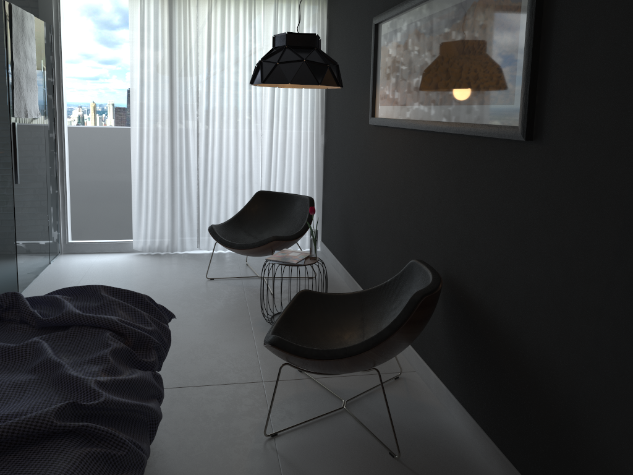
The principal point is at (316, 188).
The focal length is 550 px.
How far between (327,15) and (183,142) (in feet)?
6.10

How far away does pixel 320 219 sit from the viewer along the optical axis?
557cm

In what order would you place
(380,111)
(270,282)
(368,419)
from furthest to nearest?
(270,282), (380,111), (368,419)

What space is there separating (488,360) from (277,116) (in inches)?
139

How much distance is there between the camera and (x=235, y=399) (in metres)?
2.69

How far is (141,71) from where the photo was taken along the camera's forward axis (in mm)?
4972

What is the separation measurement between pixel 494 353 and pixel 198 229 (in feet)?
12.0

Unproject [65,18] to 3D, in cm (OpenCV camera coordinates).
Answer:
(-228, -154, 496)

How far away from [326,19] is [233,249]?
2.51 metres

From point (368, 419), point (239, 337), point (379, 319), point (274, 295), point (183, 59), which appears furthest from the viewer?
point (183, 59)

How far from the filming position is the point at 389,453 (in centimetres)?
229

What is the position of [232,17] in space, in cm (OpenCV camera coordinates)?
(-80, -161, 515)

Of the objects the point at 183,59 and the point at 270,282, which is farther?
the point at 183,59

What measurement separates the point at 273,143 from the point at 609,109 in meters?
4.02

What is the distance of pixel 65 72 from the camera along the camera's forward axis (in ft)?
16.5

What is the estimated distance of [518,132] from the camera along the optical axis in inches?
78.3

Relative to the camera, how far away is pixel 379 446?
235cm

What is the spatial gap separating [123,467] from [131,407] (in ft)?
0.68

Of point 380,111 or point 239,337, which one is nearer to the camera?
point 239,337

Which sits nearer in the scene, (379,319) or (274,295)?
(379,319)

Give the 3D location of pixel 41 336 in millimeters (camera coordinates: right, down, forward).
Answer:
(-1002, 537, 1991)

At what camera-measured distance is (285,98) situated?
5.28m

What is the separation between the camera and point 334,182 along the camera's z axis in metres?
5.04
